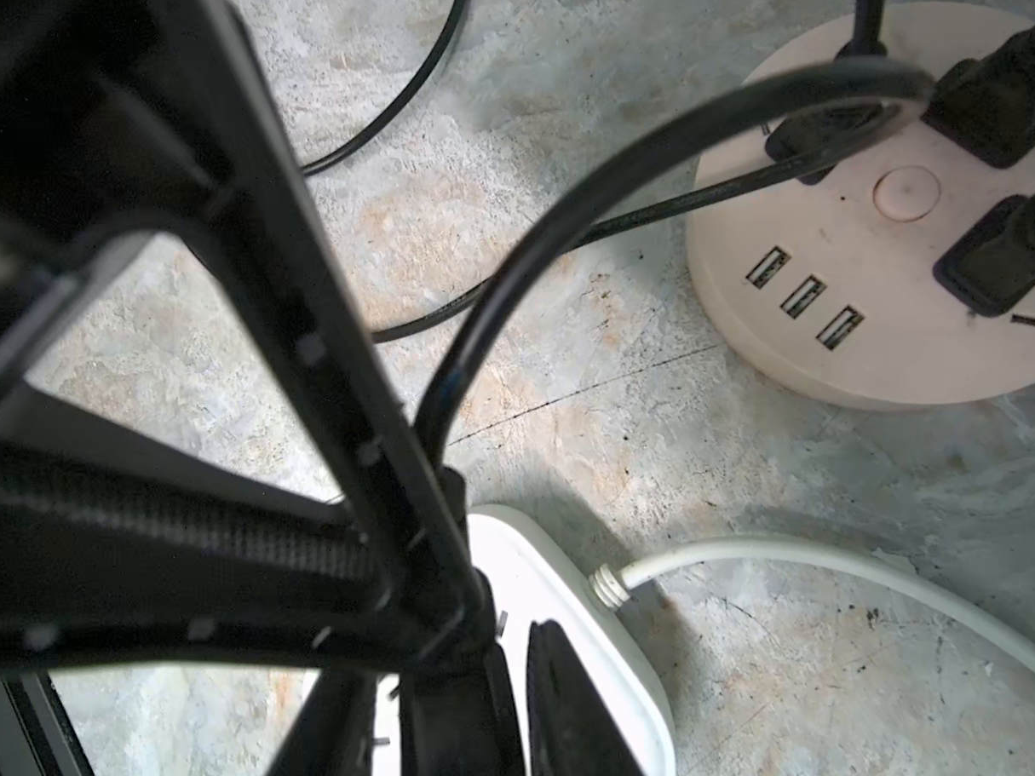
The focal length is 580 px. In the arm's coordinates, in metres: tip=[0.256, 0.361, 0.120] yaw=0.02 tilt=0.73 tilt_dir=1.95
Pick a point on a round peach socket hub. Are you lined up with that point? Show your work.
Round peach socket hub: at (917, 245)
Spot straight below the gripper: (442, 655)
Error right in the image ≈ 0.109 m
Error up in the image ≈ 0.083 m
Image right, in the arm's axes = (cos(yaw), sin(yaw)) = (cos(0.02), sin(0.02)) = (1.000, 0.020)
Image up, in the arm's axes = (-sin(yaw), cos(yaw)) = (-0.020, 1.000)
Move = error right × image right + error up × image up = 0.109 × (1.000, 0.020) + 0.083 × (-0.020, 1.000) = (0.107, 0.085) m
Goal = tip + move = (0.256, 0.361) + (0.107, 0.085) = (0.363, 0.446) m
Distance to move = √(0.107² + 0.085²) = 0.137 m
Lined up (within 0.02 m)? 0.137 ≥ 0.02, so no
